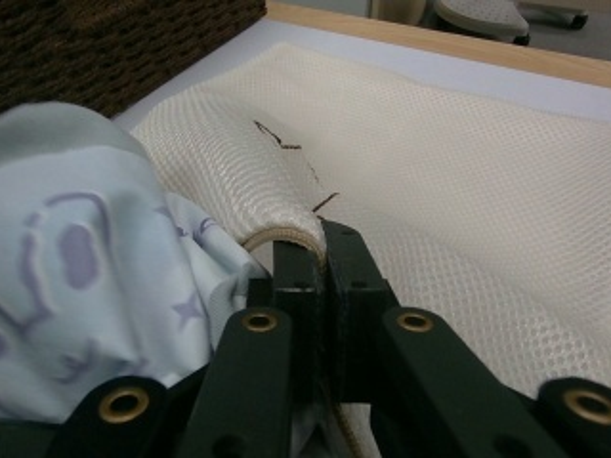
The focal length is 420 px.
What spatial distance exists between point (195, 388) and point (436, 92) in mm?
298

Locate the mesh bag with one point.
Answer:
(487, 191)

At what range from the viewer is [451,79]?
0.338 metres

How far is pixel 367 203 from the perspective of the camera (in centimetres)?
24.0

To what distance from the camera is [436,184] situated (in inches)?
9.82

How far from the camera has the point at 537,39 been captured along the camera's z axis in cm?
159.4

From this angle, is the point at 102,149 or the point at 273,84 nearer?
the point at 102,149

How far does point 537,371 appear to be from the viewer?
0.154 meters

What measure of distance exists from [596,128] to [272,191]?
0.247m

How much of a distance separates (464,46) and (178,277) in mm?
413

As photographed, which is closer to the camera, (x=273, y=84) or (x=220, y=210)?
(x=220, y=210)

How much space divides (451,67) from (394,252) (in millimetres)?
221

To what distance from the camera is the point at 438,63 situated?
356mm

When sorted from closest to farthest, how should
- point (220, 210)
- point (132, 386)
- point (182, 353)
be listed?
point (132, 386) < point (182, 353) < point (220, 210)

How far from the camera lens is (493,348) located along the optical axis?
0.546 ft

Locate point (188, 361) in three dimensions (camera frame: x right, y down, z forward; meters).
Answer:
(-0.023, 0.026, 0.079)

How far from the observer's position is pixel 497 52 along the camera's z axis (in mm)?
396

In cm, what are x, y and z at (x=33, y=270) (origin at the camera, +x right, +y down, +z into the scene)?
(-4.9, 0.7, 7.1)

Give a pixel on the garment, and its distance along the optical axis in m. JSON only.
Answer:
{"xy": [54, 287], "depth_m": 0.072}
